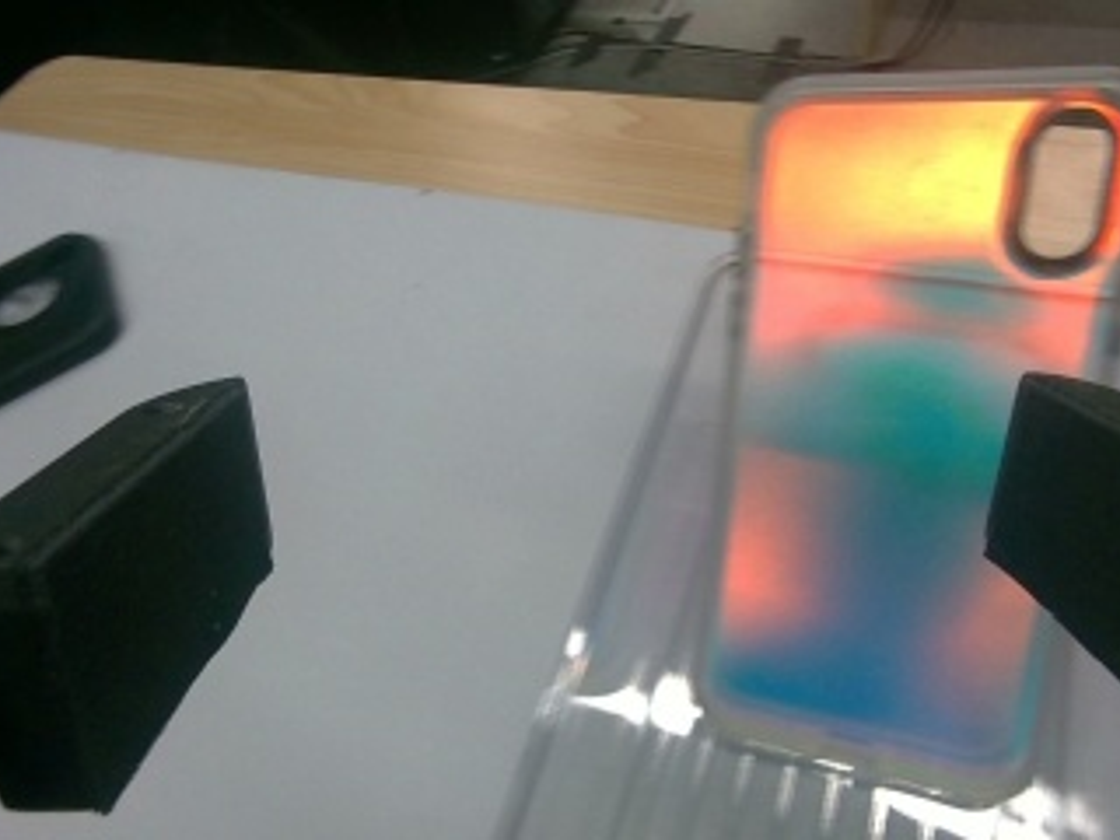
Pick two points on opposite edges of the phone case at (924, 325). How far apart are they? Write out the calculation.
Physical size ≈ 15.2 cm
Edges: (845, 773), (970, 73)
Size in the image = √((970 - 845)² + (773 - 73)²) = 711 px
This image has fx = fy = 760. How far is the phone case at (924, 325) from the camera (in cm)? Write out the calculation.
Depth = focal length · physical size / size in the image = 760 · 15.2 / 711 = 16.2 cm
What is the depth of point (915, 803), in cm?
16.7
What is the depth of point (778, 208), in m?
0.166
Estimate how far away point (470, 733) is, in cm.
19.9
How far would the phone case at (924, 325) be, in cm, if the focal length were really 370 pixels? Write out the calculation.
Depth = focal length · physical size / size in the image = 370 · 15.2 / 711 = 7.9 cm
